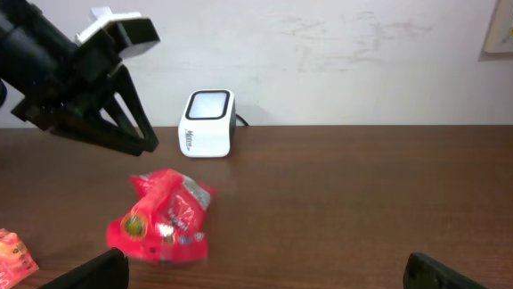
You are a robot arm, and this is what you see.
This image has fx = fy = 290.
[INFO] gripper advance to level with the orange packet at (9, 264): 14.1 cm
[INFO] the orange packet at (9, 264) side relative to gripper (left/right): left
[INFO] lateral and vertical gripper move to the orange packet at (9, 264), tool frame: left 25.4 cm / down 14.1 cm
